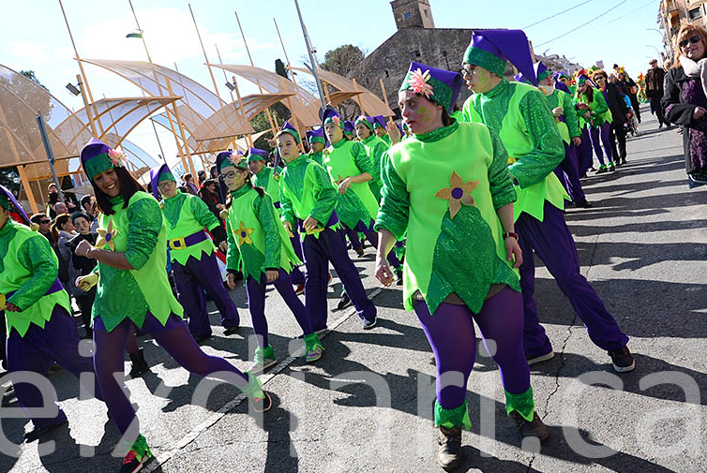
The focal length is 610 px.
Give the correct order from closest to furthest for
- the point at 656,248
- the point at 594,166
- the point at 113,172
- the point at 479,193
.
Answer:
1. the point at 479,193
2. the point at 113,172
3. the point at 656,248
4. the point at 594,166

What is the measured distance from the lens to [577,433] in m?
3.10

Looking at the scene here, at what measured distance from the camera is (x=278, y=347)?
5918 mm

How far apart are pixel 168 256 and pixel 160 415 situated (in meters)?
2.50

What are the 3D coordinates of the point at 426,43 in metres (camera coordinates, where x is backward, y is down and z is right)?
(-55.78, -17.72, 6.67)

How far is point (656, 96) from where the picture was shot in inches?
594

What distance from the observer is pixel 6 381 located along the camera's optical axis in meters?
7.14

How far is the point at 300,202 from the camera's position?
5.86m

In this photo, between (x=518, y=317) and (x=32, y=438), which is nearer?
(x=518, y=317)

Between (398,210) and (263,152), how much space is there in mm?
3479

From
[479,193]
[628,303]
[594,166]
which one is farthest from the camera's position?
[594,166]

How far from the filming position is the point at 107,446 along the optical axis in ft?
14.9

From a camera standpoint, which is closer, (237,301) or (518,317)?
(518,317)

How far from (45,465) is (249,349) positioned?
217 cm

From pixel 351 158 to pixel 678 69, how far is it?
11.5 ft

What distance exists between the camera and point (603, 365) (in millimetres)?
3753

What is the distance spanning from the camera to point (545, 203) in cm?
369

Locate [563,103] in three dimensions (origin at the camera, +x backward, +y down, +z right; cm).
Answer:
(-800, -176, 277)

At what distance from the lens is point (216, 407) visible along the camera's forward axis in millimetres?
4692

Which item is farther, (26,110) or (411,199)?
(26,110)

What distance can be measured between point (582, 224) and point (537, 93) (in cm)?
493

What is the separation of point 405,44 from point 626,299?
178ft

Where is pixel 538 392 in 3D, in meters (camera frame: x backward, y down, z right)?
(-3.62, 0.93, 1.10)
